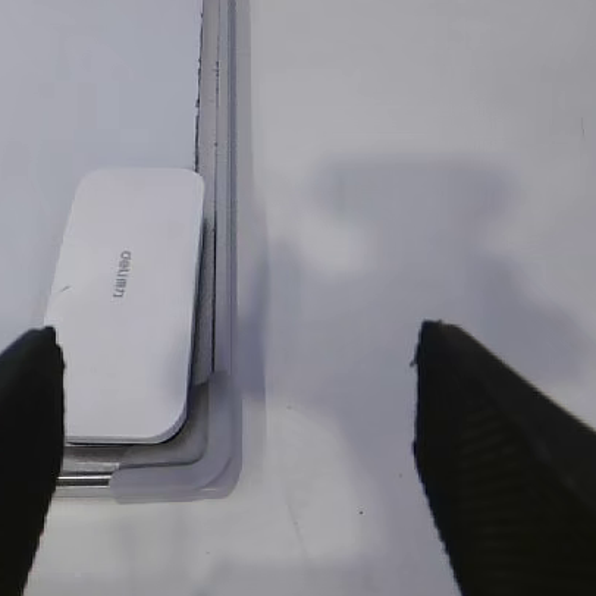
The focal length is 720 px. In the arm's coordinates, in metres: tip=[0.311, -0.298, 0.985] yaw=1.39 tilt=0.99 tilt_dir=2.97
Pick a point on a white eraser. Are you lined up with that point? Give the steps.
White eraser: at (129, 307)
Going straight down, the gripper lands at: (240, 549)
Error right in the picture ≈ -0.045 m
Error up in the picture ≈ 0.088 m
Picture right, in the arm's axes = (cos(yaw), sin(yaw)) = (cos(1.39), sin(1.39)) = (0.180, 0.984)
Picture up, in the arm's axes = (-sin(yaw), cos(yaw)) = (-0.984, 0.180)
Move = error right × picture right + error up × picture up = -0.045 × (0.180, 0.984) + 0.088 × (-0.984, 0.180) = (-0.095, -0.028) m
Target = tip + move = (0.311, -0.298) + (-0.095, -0.028) = (0.216, -0.326) m
Distance to move = √((-0.095)² + (-0.028)²) = 0.099 m
Lined up (within 0.02 m)? 0.099 ≥ 0.02, so no
